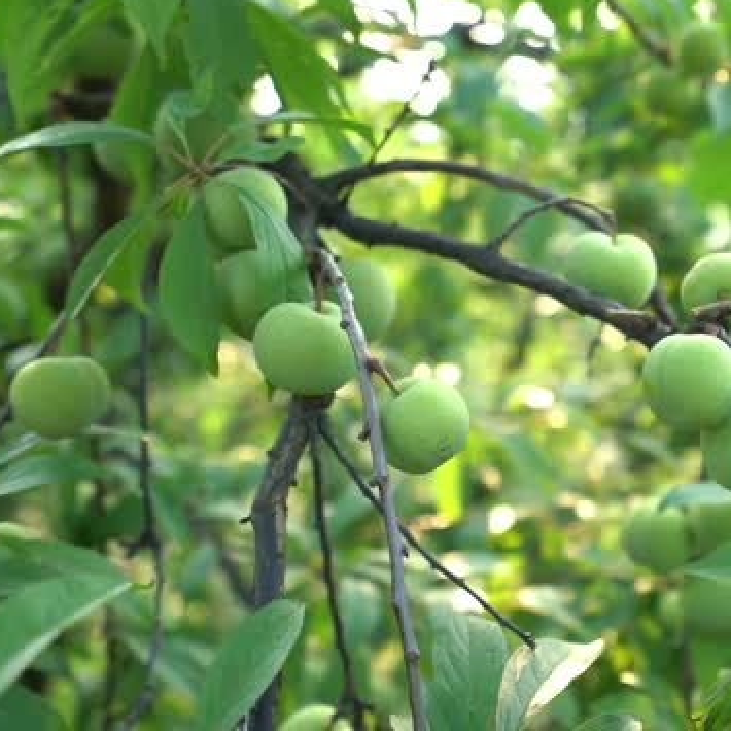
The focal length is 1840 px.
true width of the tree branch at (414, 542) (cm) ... 0.3
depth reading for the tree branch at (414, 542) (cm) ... 66.4
